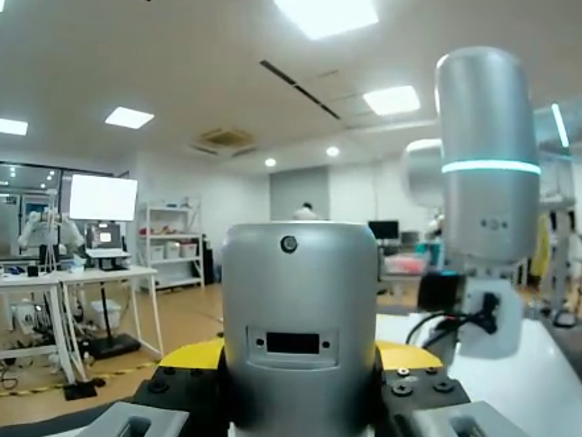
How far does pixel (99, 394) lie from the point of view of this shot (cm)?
Around 119.9 centimetres

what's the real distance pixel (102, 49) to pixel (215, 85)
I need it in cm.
Around 135.1 centimetres

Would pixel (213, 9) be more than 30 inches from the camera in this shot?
Yes

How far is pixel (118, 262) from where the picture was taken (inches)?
Around 76.8 inches

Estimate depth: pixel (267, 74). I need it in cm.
Around 263.4 centimetres

